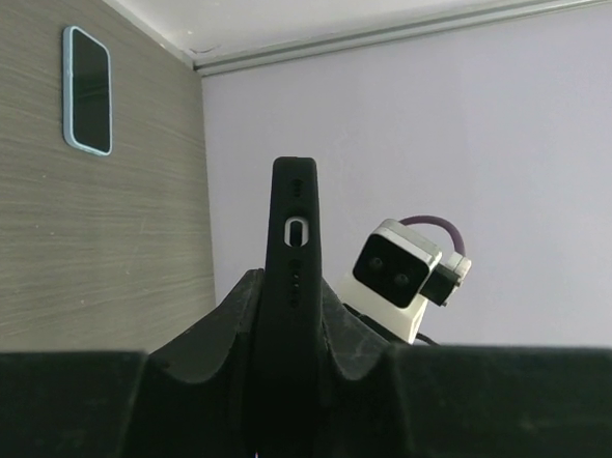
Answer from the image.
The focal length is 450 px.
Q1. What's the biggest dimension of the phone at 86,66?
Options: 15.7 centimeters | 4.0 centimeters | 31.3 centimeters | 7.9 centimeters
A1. 15.7 centimeters

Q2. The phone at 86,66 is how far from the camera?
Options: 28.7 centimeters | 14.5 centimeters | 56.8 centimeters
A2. 56.8 centimeters

